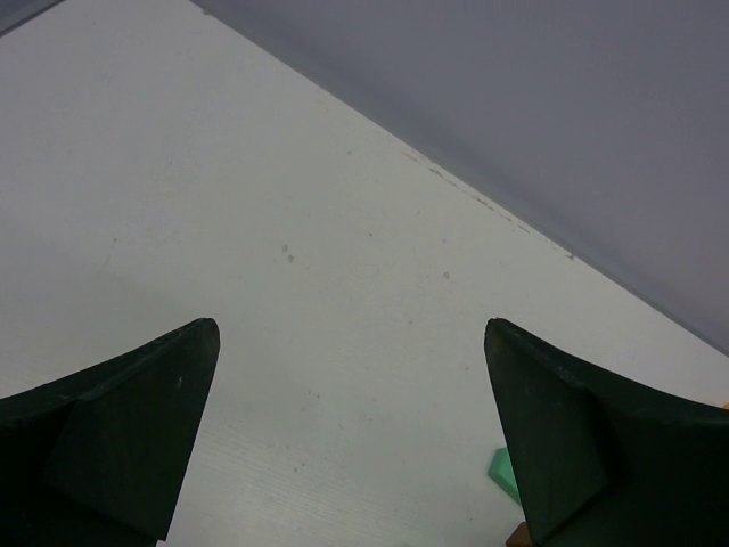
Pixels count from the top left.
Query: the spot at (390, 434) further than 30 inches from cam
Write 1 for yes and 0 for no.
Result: 0
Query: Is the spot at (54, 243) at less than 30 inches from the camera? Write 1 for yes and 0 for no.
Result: 1
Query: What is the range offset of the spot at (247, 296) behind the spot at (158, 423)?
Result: approximately 10.3 inches
